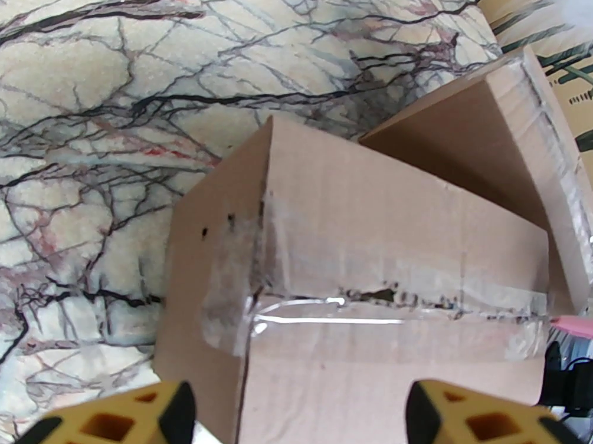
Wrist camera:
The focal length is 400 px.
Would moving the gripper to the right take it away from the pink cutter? No.
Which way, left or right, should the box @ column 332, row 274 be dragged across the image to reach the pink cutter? right
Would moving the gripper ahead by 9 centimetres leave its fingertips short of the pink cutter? No.
